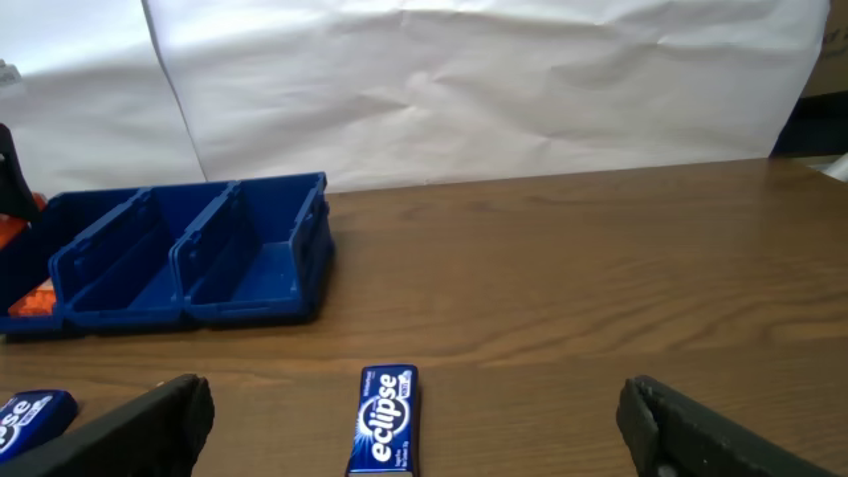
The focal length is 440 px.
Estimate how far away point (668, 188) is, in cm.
56.0
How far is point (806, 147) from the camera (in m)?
0.719
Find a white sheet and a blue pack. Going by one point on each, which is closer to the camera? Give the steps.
White sheet: at (380, 92), depth ≈ 54.3 cm
Blue pack: at (384, 455), depth ≈ 24.3 cm
Comparison: 24.3 < 54.3
Closer to the camera: blue pack
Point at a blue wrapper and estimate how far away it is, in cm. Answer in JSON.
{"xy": [40, 411], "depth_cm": 28.3}
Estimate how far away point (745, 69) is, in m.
0.551
